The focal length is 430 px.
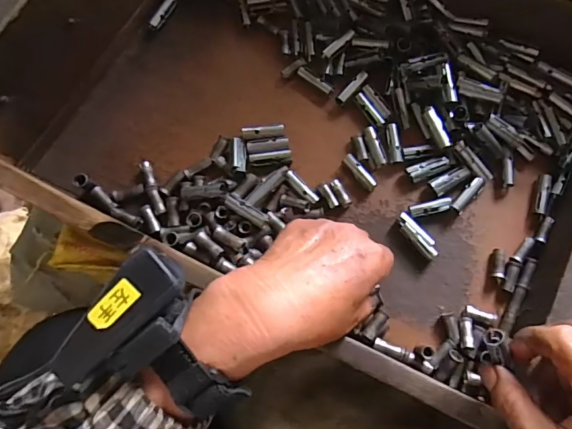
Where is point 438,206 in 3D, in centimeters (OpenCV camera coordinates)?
(13.1, -0.6, 35.5)

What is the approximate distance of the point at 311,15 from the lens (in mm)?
409

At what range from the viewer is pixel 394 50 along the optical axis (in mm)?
374

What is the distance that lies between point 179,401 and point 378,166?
238 millimetres

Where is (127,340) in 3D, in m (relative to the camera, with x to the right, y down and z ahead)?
(-0.075, 0.061, 0.225)

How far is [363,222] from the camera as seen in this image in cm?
36.7

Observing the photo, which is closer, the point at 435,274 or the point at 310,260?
the point at 310,260

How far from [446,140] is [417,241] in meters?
0.090

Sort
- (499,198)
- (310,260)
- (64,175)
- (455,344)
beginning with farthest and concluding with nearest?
(64,175) → (499,198) → (455,344) → (310,260)

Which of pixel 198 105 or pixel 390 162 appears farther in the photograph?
pixel 198 105

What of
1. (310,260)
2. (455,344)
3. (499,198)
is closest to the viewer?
(310,260)

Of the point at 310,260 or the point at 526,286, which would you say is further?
the point at 526,286

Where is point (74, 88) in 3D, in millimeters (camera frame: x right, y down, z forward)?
(-179, -110, 403)

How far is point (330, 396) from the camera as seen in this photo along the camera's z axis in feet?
1.134

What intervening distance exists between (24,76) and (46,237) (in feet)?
0.468

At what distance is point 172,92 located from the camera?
1.394 ft

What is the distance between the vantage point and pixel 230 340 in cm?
23.9

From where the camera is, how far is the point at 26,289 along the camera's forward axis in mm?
435

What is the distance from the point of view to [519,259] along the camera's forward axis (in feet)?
1.102

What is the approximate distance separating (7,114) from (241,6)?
0.215 metres

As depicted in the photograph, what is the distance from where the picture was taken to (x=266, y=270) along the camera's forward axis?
0.868 feet

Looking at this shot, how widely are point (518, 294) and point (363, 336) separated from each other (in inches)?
5.20

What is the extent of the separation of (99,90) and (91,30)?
0.053 metres
